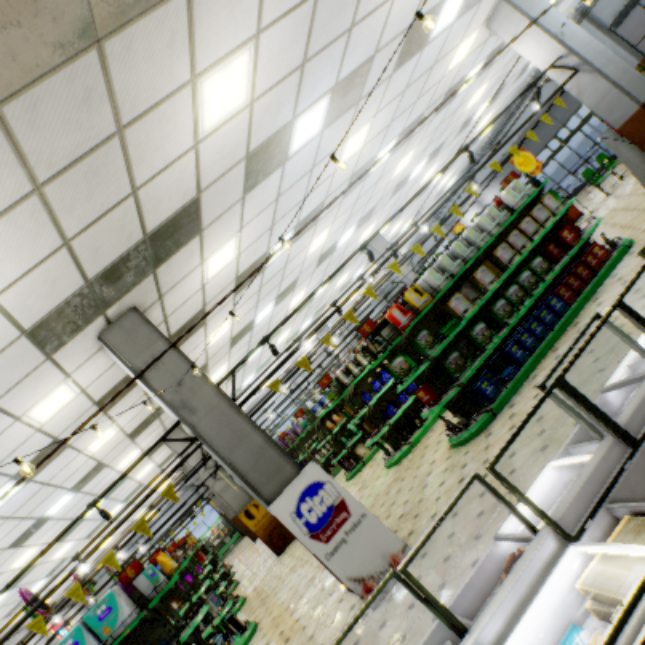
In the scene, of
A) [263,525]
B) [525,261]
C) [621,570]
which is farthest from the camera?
[263,525]

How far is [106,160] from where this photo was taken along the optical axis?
4.69 metres

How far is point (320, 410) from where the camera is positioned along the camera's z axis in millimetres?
14894

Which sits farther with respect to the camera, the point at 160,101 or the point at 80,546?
the point at 80,546

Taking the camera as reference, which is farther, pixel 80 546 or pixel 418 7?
pixel 80 546

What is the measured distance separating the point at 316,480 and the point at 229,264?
4497mm

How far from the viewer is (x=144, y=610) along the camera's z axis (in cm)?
616

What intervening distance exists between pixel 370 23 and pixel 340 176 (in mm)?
3863

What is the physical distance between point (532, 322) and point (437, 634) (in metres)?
7.01

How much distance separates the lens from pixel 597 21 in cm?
2025

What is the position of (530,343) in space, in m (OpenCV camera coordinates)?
(3.36, 0.39, 8.70)

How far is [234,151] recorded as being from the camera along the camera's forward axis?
6.54 m

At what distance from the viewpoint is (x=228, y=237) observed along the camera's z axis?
27.3 feet

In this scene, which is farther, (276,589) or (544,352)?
(276,589)

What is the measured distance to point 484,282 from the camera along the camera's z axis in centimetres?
894

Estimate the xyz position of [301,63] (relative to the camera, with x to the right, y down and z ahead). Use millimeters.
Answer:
(-283, -3042, 6411)

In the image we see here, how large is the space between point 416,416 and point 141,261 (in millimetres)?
7730

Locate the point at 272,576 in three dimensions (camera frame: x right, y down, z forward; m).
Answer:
(-1.29, 6.56, 12.52)

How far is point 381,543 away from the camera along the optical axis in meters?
6.07

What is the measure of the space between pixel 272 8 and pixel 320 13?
0.98 meters

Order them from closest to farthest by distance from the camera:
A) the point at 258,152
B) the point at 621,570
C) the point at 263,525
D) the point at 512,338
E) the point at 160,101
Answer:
1. the point at 621,570
2. the point at 160,101
3. the point at 258,152
4. the point at 512,338
5. the point at 263,525

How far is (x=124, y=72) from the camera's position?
4.18 metres

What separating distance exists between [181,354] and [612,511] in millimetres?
5806
